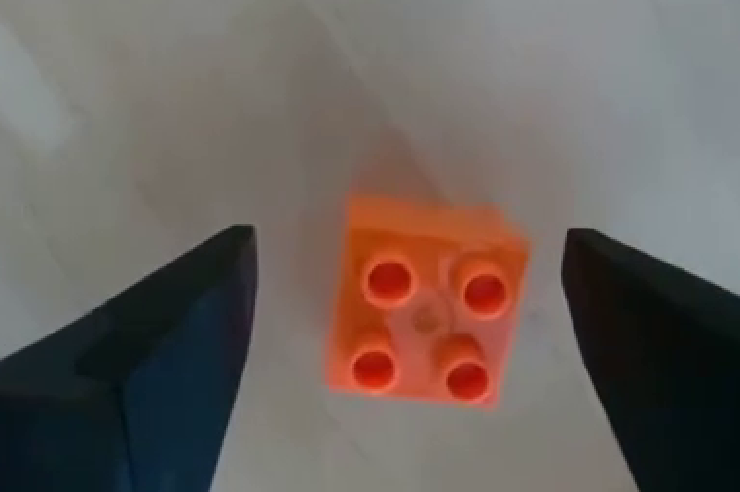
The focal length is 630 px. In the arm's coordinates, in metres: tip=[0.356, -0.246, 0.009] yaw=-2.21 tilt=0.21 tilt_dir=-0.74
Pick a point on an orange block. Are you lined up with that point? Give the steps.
Orange block: pixel (431, 327)
Where the gripper would land: (406, 271)
Gap right in the image ≈ 0.004 m
Gap up in the image ≈ -0.011 m
Image right, in the arm's axes = (cos(yaw), sin(yaw)) = (cos(-2.21), sin(-2.21)) = (-0.597, -0.803)
Image up, in the arm's axes = (-sin(yaw), cos(yaw)) = (0.803, -0.597)
Move = gap right · image right + gap up · image up = 0.004 · (-0.597, -0.803) + (-0.011) · (0.803, -0.597) = (-0.011, 0.003) m
Target = tip + move = (0.356, -0.246) + (-0.011, 0.003) = (0.345, -0.243) m
Length of the move = √((-0.011)² + 0.003²) = 0.011 m
Lined up (within 0.02 m)? 0.011 < 0.02, so yes
